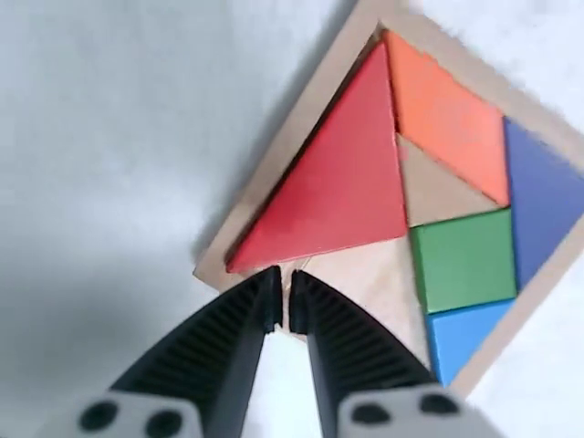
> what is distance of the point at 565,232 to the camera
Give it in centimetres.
~15.4 cm.
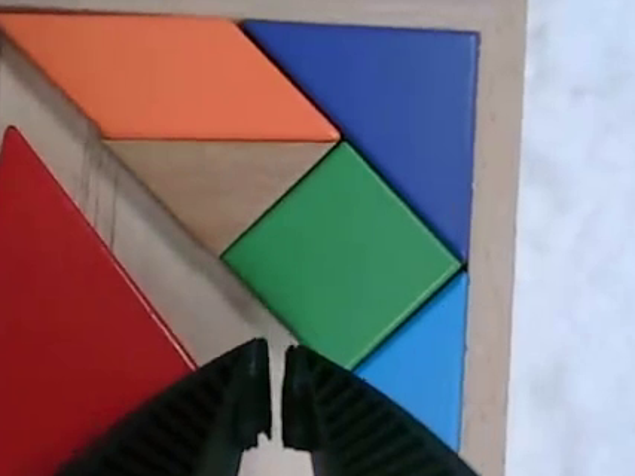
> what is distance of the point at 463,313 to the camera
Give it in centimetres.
~14.1 cm.
